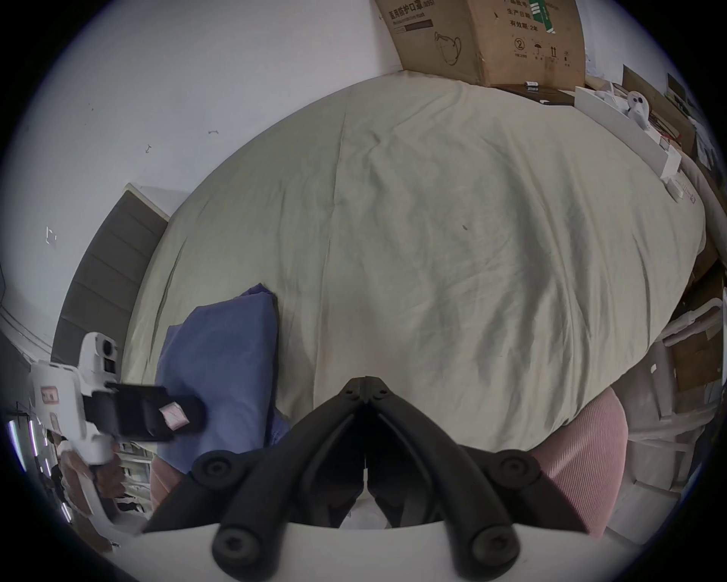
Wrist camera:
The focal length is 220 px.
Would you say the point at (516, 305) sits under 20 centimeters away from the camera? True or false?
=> True.
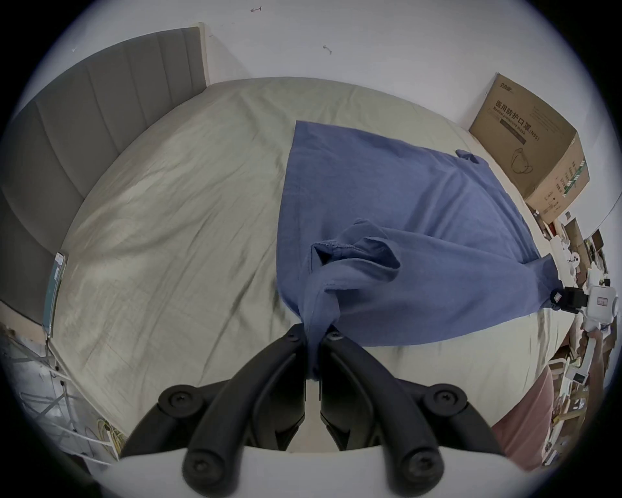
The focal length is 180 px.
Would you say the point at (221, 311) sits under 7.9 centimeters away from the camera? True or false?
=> False.
